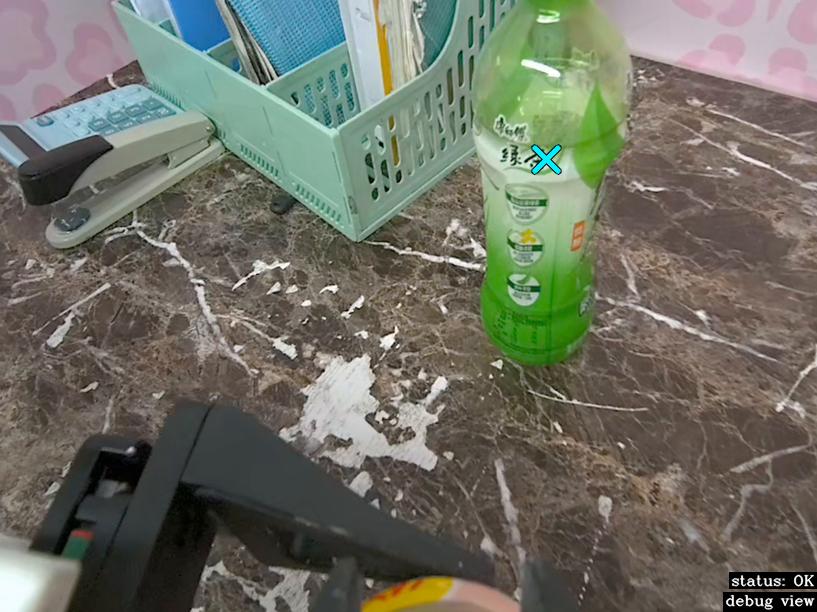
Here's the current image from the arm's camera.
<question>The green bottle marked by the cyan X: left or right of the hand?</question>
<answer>Right</answer>
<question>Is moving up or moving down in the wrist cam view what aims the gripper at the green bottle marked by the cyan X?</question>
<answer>Up</answer>
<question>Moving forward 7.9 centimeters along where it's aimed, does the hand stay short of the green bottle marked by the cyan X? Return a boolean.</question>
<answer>True</answer>
